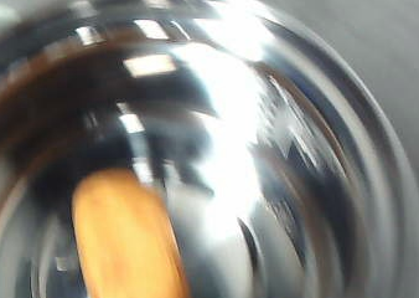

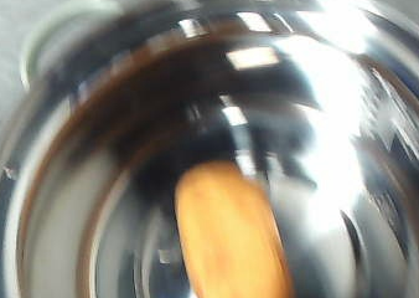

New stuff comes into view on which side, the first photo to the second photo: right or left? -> left
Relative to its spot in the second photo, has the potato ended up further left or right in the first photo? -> left
